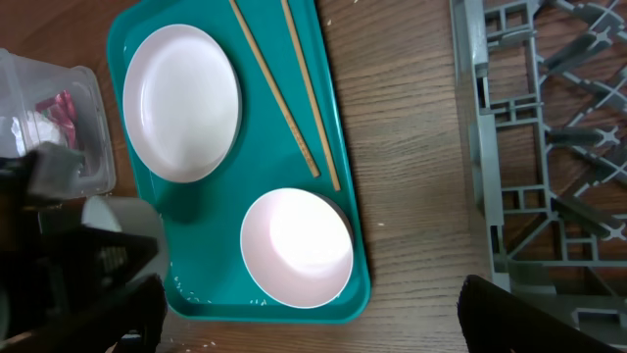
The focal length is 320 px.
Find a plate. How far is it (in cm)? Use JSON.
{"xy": [181, 101], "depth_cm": 39.6}
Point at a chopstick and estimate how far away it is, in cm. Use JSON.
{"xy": [292, 126], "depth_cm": 33.7}
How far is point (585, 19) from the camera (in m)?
0.227
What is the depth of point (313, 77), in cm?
32.6
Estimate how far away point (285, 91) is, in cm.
34.1
